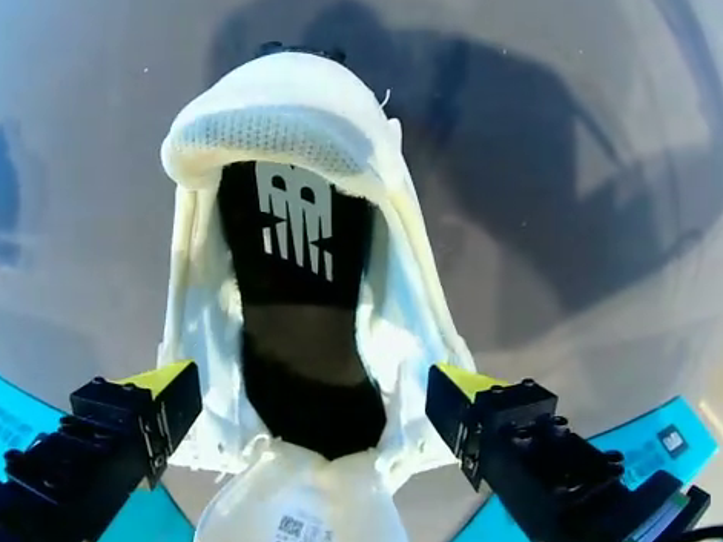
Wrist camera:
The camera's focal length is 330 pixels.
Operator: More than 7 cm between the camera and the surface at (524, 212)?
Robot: Yes
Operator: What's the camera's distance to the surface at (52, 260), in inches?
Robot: ~7 in
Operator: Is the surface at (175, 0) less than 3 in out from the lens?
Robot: No
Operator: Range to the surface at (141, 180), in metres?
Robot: ~0.16 m
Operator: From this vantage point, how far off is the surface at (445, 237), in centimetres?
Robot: ~18 cm
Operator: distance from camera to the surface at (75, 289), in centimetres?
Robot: ~18 cm
